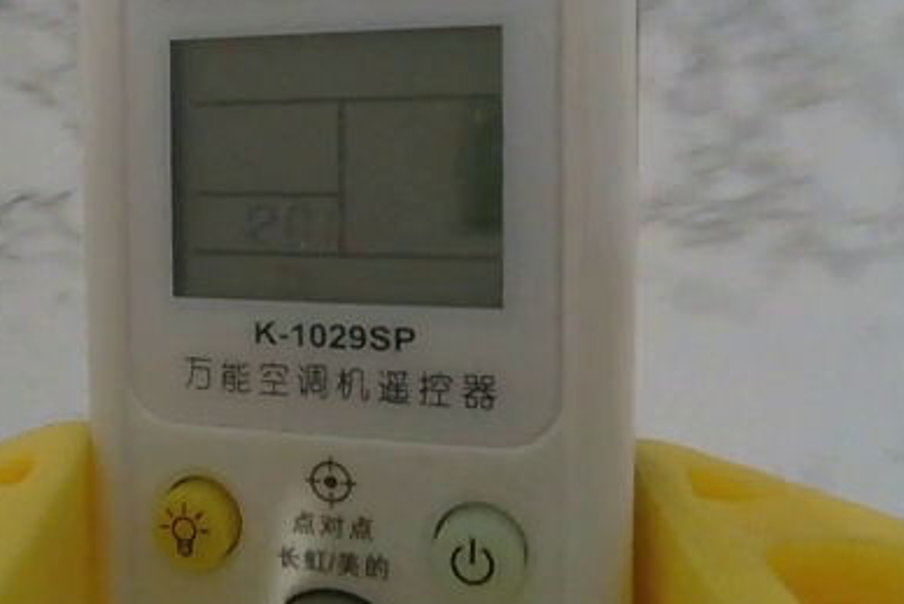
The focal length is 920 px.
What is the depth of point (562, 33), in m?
0.072
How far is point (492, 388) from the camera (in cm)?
7.4
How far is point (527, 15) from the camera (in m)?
0.073
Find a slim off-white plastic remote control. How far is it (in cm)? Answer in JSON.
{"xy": [359, 52], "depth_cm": 7.7}
